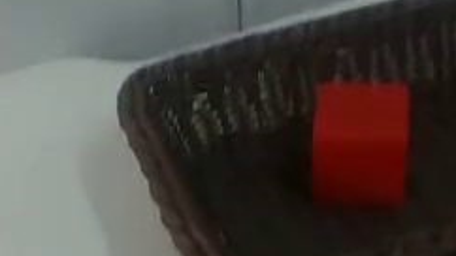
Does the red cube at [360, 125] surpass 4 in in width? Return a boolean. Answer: false
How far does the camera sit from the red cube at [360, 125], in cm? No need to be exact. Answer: around 61 cm
